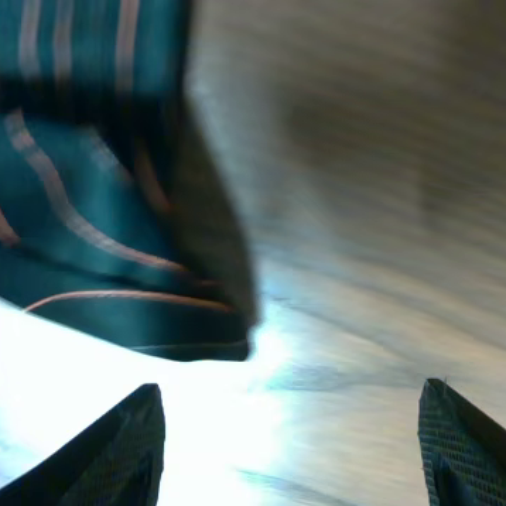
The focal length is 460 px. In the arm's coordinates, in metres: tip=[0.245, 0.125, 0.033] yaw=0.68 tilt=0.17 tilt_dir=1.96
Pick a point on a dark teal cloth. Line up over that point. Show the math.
Dark teal cloth: pixel (12, 101)
Where the gripper would land: (281, 323)
Error right in the picture: about -0.071 m
Error up in the picture: about 0.065 m
Picture right, in the arm's axes = (cos(yaw), sin(yaw)) = (cos(0.68), sin(0.68)) = (0.778, 0.629)
Picture up, in the arm's axes = (-sin(yaw), cos(yaw)) = (-0.629, 0.778)
Move = error right * picture right + error up * picture up = -0.071 * (0.778, 0.629) + 0.065 * (-0.629, 0.778) = (-0.096, 0.006) m
Goal = tip + move = (0.245, 0.125) + (-0.096, 0.006) = (0.149, 0.131) m
Distance to move = sqrt((-0.096)^2 + 0.006^2) = 0.096 m
Lined up before moving (within 0.02 m)? 0.096 >= 0.02, so no
